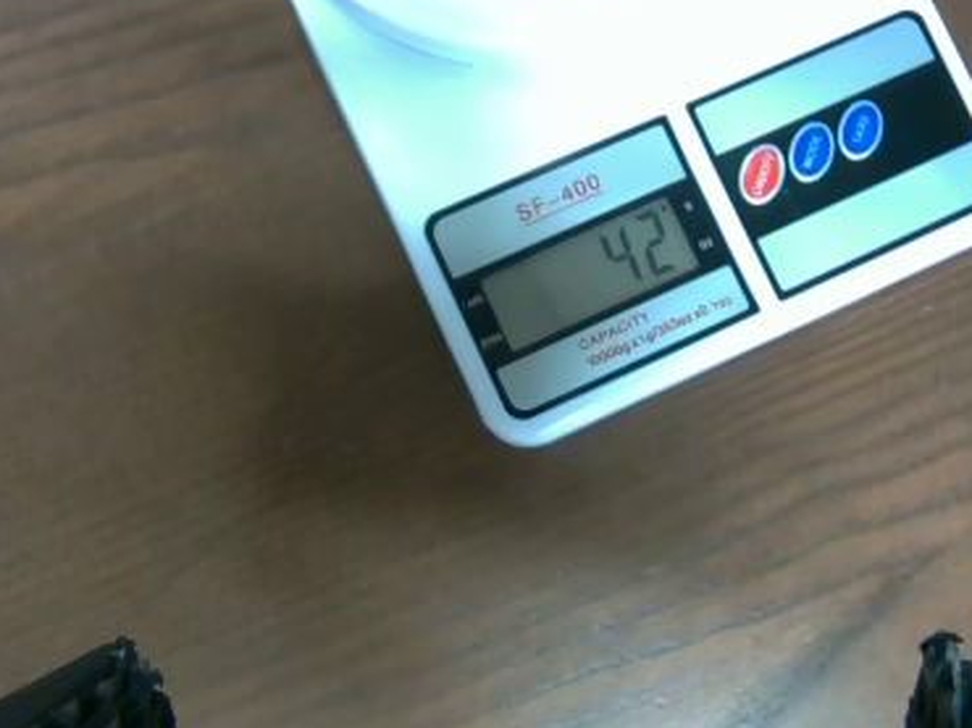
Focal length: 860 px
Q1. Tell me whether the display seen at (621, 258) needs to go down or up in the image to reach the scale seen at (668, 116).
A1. Up

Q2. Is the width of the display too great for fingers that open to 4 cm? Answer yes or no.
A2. No

